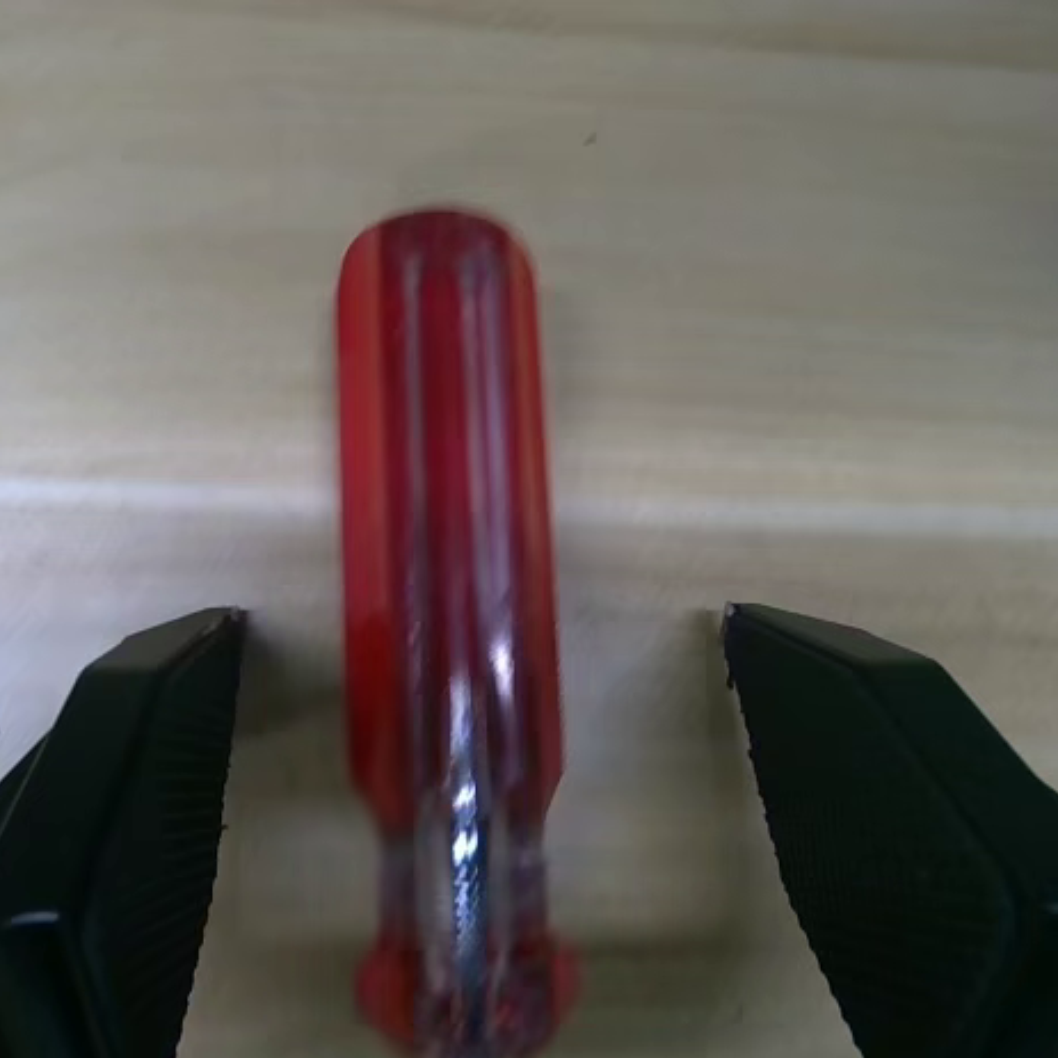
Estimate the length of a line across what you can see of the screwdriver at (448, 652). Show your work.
Actual size ≈ 2.2 cm
Opposite edges: (343, 656), (555, 648)
Size in the image = √((555 − 343)² + (656 − 648)²) = 212 px
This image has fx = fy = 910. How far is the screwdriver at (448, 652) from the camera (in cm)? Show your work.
Distance = focal length × actual size / size in the image = 910 × 2.2 / 212 = 9.4 cm
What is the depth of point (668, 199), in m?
0.115
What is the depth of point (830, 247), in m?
0.115
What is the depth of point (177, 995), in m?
0.076
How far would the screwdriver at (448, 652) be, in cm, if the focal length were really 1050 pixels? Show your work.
Distance = focal length × actual size / size in the image = 1050 × 2.2 / 212 = 10.9 cm
